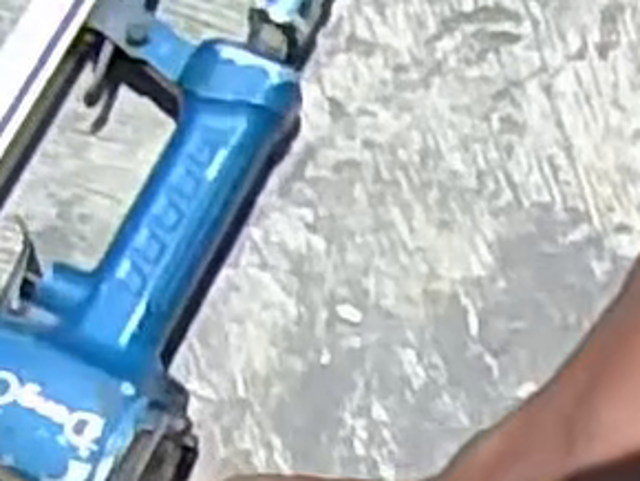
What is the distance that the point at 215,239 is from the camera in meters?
0.52

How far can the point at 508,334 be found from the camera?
54.1cm

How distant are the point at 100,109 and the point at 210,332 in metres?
0.09

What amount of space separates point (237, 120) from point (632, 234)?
0.486ft

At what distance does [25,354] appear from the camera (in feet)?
1.60

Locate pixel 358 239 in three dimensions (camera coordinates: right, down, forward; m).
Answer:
(0.014, 0.000, 0.549)

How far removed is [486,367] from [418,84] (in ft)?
0.35

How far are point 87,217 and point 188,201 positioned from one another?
0.175 ft

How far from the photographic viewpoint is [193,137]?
0.52 metres

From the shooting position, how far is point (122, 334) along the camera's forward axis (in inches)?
19.59

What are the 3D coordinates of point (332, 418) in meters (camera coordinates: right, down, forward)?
(0.004, 0.062, 0.532)

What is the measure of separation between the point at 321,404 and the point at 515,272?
0.08 m

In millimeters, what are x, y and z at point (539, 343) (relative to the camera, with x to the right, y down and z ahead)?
(76, 36, 540)

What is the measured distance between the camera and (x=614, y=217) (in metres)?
0.55

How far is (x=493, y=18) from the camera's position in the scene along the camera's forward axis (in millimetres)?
573

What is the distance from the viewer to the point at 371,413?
53.3 cm

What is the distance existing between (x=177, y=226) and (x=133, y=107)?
6.9cm

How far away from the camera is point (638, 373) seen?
0.33 meters
